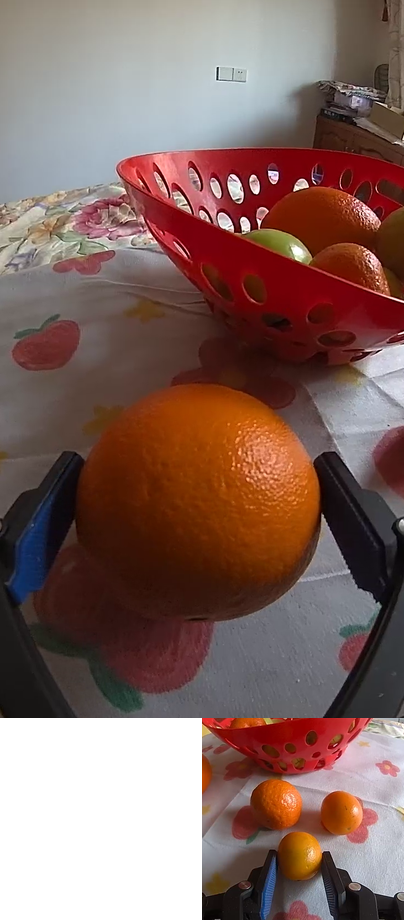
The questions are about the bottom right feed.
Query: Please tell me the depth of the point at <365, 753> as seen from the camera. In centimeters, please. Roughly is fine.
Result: About 22 cm.
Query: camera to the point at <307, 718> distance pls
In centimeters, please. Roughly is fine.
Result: About 10 cm.
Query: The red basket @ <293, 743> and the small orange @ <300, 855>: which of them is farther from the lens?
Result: The red basket.
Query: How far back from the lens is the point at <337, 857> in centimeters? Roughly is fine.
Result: About 13 cm.
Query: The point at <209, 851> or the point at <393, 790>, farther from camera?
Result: The point at <393, 790>.
